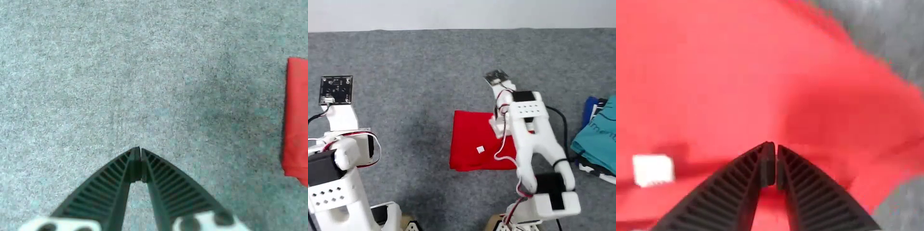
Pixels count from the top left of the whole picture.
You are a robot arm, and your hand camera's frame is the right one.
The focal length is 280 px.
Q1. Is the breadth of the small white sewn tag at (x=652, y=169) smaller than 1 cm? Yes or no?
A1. no

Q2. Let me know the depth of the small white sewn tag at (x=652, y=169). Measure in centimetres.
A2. 16.6 cm from the camera.

